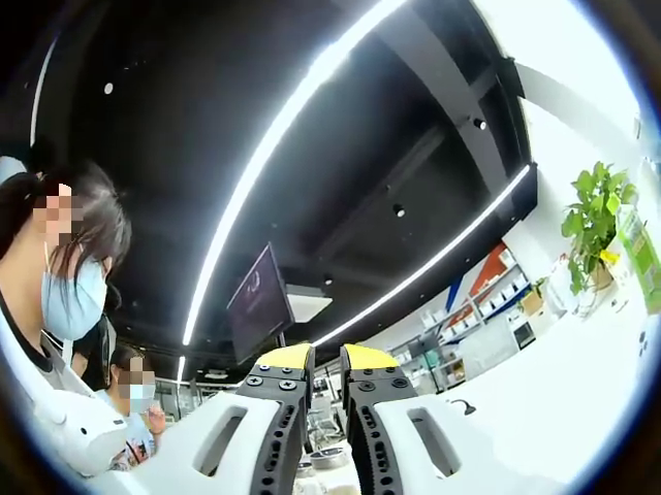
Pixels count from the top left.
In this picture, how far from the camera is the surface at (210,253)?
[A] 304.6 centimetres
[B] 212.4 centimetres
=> B
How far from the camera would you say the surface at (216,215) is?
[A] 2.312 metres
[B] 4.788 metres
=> A
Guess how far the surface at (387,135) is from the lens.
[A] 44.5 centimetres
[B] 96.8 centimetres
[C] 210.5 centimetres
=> C
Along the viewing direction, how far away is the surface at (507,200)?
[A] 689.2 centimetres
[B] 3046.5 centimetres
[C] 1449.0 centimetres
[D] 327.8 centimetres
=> D
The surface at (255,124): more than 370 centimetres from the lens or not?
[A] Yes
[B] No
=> B
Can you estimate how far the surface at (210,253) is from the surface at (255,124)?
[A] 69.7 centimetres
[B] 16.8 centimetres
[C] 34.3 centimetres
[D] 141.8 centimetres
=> D
